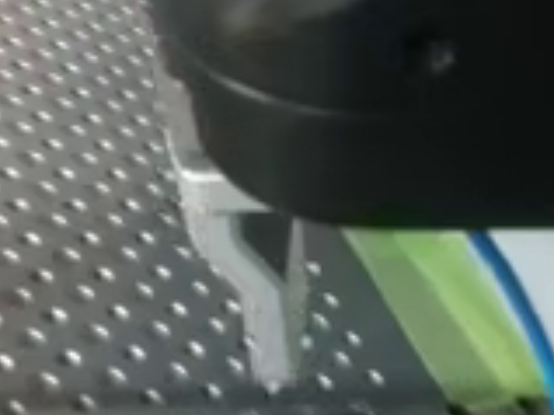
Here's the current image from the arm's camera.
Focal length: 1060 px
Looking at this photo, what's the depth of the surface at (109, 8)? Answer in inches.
About 21.4 in from the camera.
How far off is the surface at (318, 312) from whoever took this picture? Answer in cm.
The surface at (318, 312) sits about 38.6 cm away.
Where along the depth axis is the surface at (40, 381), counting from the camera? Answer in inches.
12.9 in from the camera.
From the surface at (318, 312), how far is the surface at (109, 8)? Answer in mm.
Close to 228 mm.
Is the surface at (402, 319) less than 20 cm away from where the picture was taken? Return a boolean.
false
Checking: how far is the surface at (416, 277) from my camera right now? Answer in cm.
The depth is 42.0 cm.
